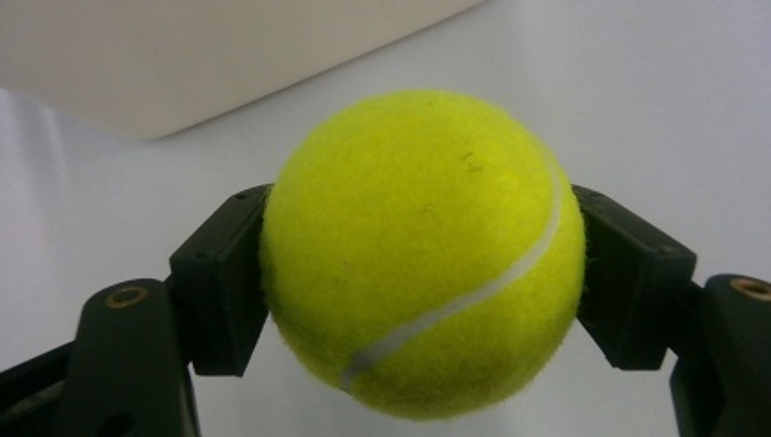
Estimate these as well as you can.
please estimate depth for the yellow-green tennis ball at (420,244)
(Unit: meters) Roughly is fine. 0.07 meters.
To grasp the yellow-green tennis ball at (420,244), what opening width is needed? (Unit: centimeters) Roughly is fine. 6 centimeters.
